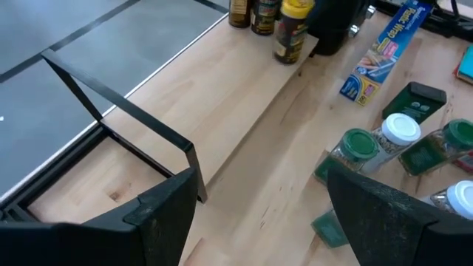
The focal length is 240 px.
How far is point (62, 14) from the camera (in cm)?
189.1
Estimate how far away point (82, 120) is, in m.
1.378
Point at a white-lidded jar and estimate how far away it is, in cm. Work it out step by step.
Pixel: (397, 133)
Edges: (375, 129), (396, 156)
Apparent size = sqrt((396 - 375)^2 + (156 - 129)^2) = 34 px
True size ≈ 4.6 cm
Depth = focal length * true size / apparent size = 240 * 4.6 / 34 = 32.5 cm
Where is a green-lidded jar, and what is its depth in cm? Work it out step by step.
Pixel: (447, 143)
Edges: (430, 133), (447, 162)
Apparent size = sqrt((447 - 430)^2 + (162 - 133)^2) = 34 px
True size ≈ 4.7 cm
Depth = focal length * true size / apparent size = 240 * 4.7 / 34 = 33.2 cm
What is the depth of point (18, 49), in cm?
166.6
